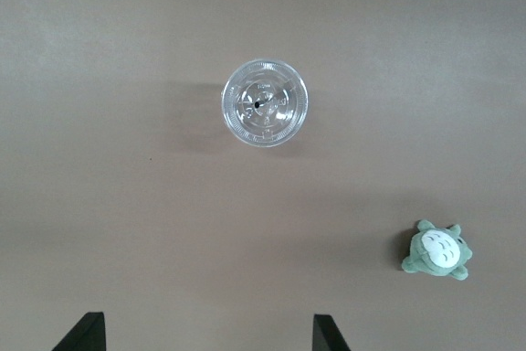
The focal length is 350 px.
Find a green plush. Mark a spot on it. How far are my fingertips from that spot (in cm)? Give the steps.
Where the fingertips would meet: at (212, 323), depth ≈ 16.4 cm
Green plush: at (439, 252), depth ≈ 54.8 cm
Ahead = object depth − fingertip depth = 54.8 − 16.4 = 38.4 cm
Right of the fingertips ≈ 32.9 cm
Down from the fingertips ≈ 3.1 cm
Total distance = √(ahead² + right² + down²) = √(38.4² + 32.9² + 3.1²) = 50.7 cm
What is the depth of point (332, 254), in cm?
61.1
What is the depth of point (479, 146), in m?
0.579
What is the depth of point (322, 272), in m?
0.618
